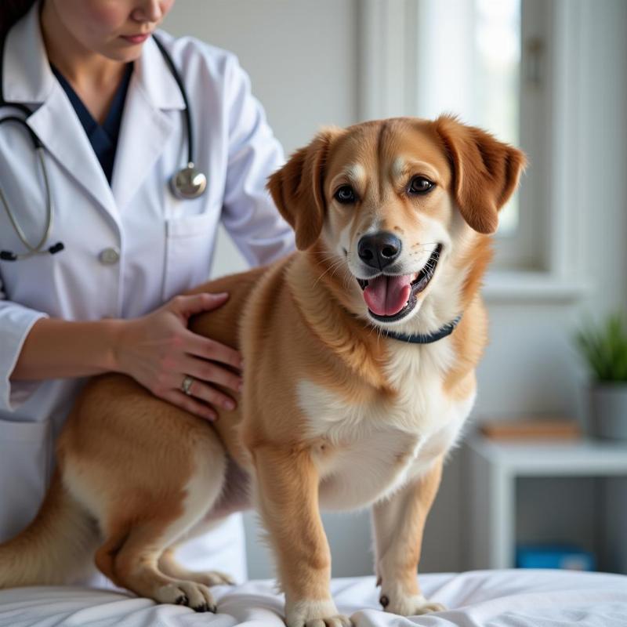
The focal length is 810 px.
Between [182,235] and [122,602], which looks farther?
[182,235]

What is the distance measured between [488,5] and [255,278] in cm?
160

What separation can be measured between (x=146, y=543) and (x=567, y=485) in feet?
5.43

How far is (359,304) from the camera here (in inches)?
43.9

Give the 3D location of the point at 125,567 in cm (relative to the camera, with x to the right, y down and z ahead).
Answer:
(-28, 38, 122)

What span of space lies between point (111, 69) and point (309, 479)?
793 millimetres

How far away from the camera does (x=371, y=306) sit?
1.06 meters

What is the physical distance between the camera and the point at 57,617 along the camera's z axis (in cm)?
103

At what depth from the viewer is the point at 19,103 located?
1.32 m

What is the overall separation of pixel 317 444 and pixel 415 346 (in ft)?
0.63

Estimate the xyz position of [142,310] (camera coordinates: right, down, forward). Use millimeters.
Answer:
(-297, -5, 1405)

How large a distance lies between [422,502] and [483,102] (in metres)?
1.67

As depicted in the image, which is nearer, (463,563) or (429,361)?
(429,361)

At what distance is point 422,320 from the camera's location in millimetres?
1132

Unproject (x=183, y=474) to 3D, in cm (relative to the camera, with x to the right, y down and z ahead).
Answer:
(-20, 24, 122)

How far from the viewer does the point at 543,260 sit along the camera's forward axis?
2.54 m

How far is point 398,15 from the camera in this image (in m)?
2.31

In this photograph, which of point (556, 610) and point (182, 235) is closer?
point (556, 610)

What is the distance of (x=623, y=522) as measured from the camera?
2297mm

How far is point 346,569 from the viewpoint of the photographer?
2.45 m

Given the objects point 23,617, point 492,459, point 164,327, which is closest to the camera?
point 23,617

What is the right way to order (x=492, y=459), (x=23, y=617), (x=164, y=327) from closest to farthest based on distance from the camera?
(x=23, y=617), (x=164, y=327), (x=492, y=459)

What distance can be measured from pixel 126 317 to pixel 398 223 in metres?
0.57
